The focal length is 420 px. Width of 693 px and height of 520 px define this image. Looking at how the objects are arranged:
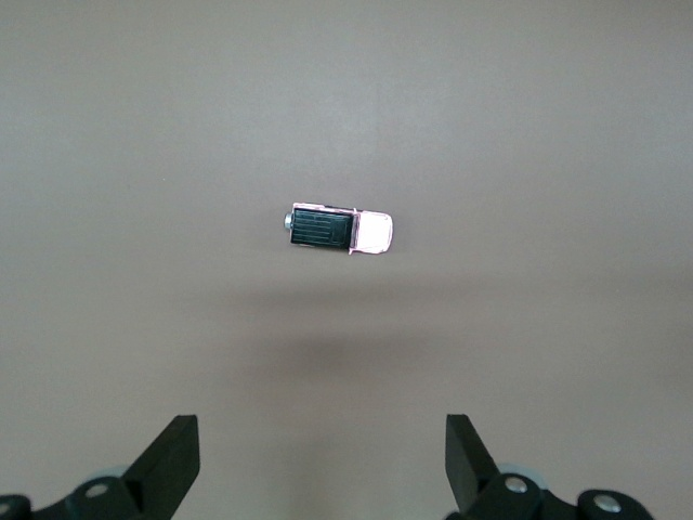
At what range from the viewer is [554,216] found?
53.6 cm

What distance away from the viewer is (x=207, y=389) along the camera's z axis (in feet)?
1.892

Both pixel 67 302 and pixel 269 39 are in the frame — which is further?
pixel 67 302

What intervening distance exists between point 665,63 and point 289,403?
64.2 cm

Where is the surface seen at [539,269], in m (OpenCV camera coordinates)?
(0.249, 0.006, 0.548)

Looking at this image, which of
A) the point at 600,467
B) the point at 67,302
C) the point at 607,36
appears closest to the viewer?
the point at 607,36

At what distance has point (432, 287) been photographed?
553 millimetres

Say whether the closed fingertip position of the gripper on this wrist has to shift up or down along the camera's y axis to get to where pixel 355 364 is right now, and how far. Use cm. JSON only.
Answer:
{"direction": "down", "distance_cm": 7.3}

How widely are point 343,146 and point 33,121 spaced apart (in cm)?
38.8

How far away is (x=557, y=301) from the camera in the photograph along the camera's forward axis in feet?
1.821

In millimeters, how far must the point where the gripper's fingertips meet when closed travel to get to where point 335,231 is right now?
352

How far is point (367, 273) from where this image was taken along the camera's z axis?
0.551 metres

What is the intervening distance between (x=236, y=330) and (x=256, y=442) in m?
0.165

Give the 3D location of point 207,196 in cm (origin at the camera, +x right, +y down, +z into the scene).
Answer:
(-18.1, -8.7, 53.4)

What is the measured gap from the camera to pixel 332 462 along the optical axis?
0.595 m

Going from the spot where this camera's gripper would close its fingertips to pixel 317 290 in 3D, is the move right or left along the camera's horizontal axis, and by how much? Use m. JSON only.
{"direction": "left", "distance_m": 0.032}

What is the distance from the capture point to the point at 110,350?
1.863 feet

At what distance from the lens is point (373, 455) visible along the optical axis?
593 mm

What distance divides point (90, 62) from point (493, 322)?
0.604 metres

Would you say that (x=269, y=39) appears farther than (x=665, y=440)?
No

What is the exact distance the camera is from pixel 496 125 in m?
0.518

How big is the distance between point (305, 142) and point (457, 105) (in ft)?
0.631

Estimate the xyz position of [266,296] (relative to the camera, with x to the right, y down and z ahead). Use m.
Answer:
(-0.110, 0.042, 0.556)

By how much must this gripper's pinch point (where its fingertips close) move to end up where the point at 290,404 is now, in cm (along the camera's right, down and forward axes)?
(-7.2, 13.2, 41.6)

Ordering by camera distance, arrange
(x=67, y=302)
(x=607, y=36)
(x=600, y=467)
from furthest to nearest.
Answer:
(x=600, y=467) > (x=67, y=302) > (x=607, y=36)

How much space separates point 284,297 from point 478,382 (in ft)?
0.948
